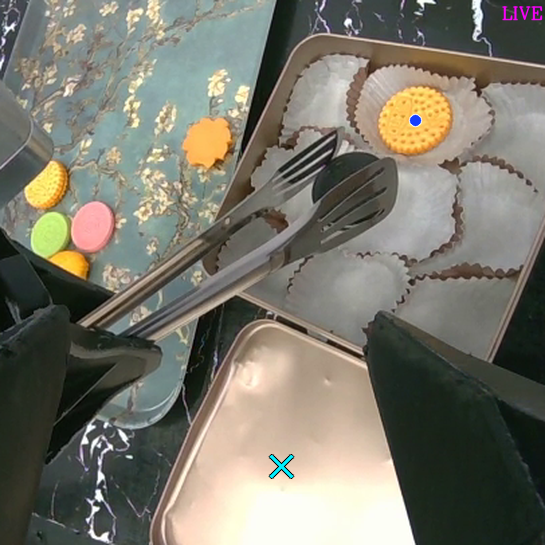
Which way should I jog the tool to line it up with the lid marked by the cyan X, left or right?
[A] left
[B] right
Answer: [B] right
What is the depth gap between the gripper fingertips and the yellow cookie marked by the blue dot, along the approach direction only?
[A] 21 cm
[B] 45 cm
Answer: [A] 21 cm
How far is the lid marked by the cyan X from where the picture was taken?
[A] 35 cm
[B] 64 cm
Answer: [A] 35 cm
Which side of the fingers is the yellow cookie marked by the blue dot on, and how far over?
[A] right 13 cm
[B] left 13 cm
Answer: [A] right 13 cm
